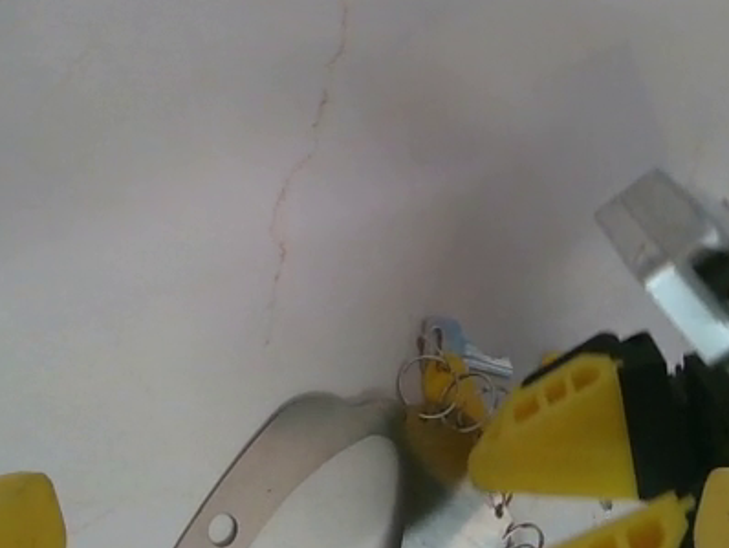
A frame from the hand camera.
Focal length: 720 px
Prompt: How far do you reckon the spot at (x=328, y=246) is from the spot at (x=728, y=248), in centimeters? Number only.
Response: 13.1

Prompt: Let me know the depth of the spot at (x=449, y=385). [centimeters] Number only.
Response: 27.6

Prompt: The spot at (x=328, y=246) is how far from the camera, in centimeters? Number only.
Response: 25.4

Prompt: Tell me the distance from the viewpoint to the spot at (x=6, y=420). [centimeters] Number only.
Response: 17.8

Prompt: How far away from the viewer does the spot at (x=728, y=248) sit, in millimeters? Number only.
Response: 168

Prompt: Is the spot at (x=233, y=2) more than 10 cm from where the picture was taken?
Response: yes

